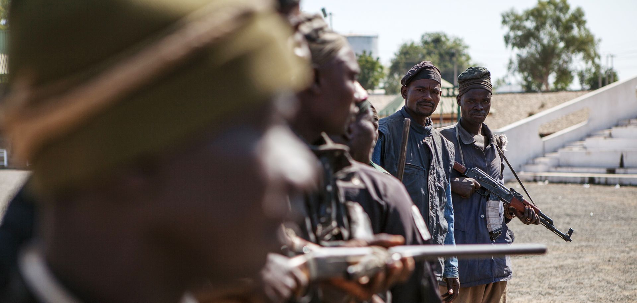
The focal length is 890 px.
(1) Which one is more distant from the lens: the long gun in foreground at (380, 258) or the black head wrap at (422, 73)?
Solution: the black head wrap
(2) Can you estimate how long the blue denim jacket at (423, 176) is (metres)?
Solution: 0.83m
(3) Which is nearer in depth, the blue denim jacket at (423, 176) or the rifle barrel at (467, 250)?
Solution: the rifle barrel
